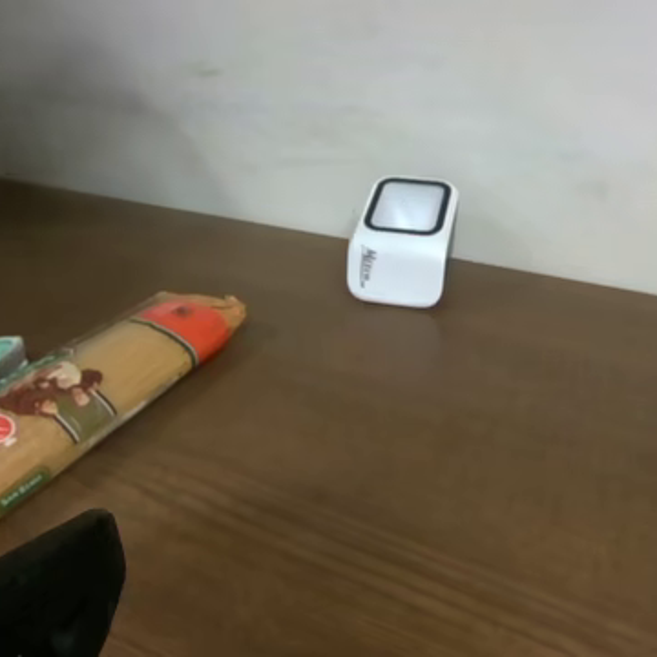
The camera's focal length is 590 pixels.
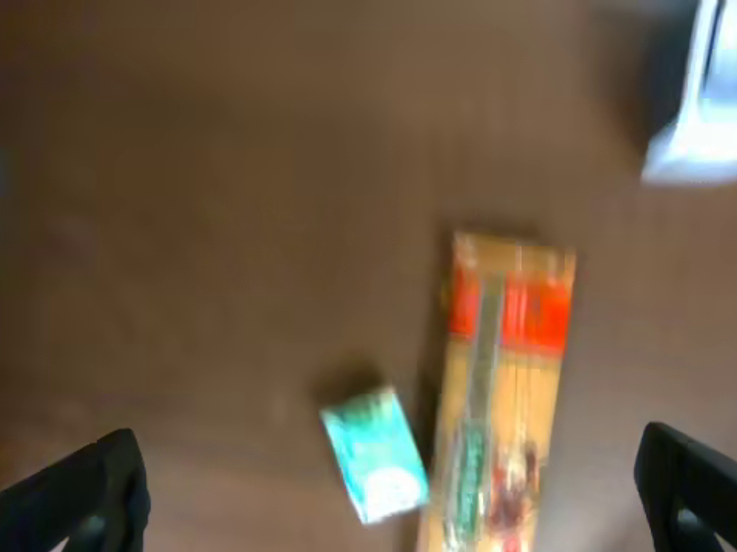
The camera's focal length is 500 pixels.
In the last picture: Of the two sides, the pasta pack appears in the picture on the right.
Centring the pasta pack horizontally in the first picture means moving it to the right.
